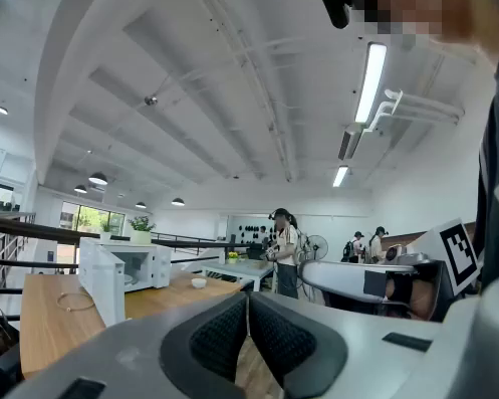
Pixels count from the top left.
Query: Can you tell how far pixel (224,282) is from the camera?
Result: 1.01 metres
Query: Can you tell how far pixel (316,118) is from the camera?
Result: 2.64 metres
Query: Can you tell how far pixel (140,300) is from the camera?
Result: 0.52 metres
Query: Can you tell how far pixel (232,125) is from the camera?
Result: 3.32 metres
